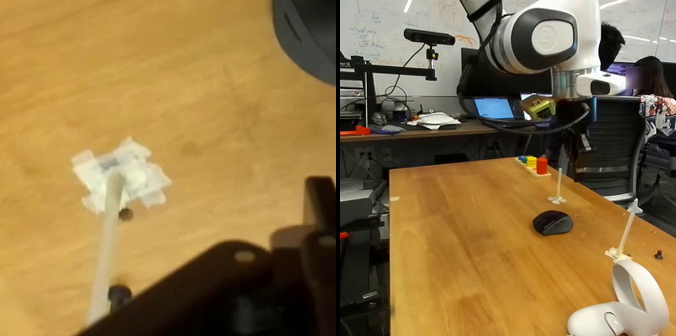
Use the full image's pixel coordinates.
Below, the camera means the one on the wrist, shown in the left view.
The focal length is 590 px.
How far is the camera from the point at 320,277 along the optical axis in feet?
0.351

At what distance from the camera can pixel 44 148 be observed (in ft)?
1.036

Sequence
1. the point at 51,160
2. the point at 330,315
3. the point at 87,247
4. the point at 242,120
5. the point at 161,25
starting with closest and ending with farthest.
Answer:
the point at 330,315, the point at 161,25, the point at 242,120, the point at 51,160, the point at 87,247

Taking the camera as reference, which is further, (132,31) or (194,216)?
(194,216)

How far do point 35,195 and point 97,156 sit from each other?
0.145 feet

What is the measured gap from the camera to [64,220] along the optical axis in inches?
13.38

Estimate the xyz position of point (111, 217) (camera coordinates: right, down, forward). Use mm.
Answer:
(-28, 24, 303)

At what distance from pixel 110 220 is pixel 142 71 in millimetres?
77

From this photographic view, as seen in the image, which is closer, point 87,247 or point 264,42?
point 264,42

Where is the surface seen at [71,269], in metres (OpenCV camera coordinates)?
(-0.056, 0.059, 0.358)

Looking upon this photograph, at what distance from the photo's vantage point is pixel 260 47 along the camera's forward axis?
0.914ft

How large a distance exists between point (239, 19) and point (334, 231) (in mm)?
166

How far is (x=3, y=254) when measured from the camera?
35.6 cm

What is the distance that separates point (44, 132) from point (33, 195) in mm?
40

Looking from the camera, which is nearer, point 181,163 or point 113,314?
point 113,314

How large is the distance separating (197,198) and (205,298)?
0.220 m

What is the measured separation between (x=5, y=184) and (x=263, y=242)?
0.478ft

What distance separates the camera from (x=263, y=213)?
0.329 metres

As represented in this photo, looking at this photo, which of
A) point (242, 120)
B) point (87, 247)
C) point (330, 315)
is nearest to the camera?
point (330, 315)

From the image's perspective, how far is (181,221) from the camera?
336 mm

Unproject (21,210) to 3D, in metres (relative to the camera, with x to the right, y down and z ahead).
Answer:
(-0.080, 0.023, 0.338)

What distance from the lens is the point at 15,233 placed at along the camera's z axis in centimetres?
34.7

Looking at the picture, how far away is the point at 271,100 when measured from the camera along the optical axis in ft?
0.959
